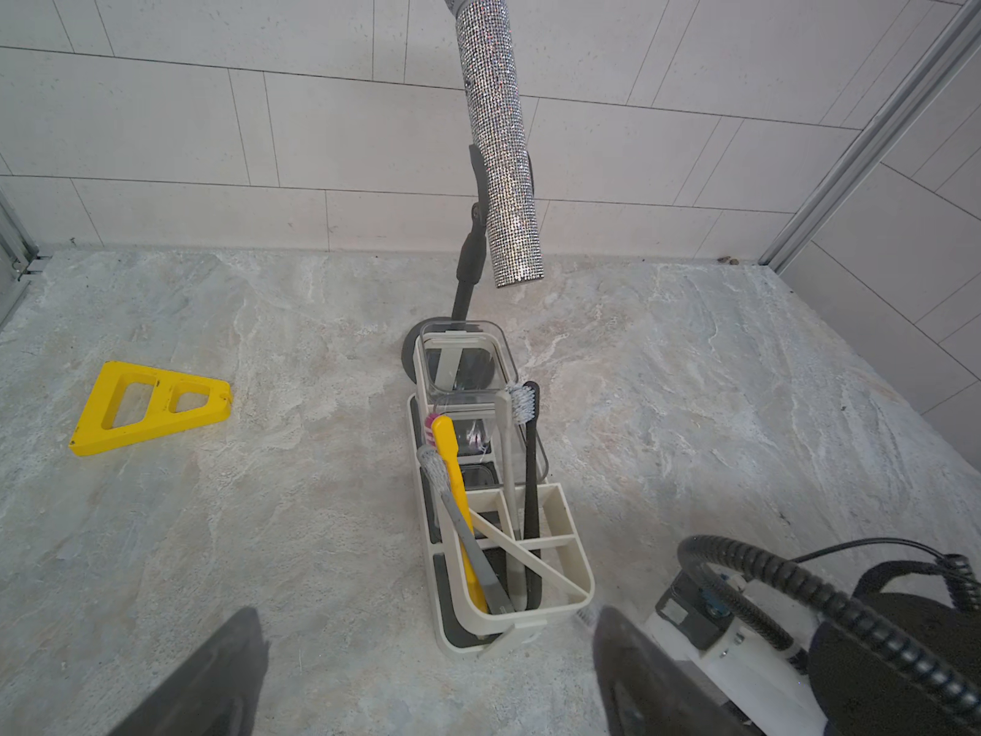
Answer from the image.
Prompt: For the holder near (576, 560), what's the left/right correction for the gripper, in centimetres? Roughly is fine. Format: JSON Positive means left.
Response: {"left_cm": -9}

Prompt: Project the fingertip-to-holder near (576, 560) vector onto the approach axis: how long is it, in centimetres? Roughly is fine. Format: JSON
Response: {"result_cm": 11}

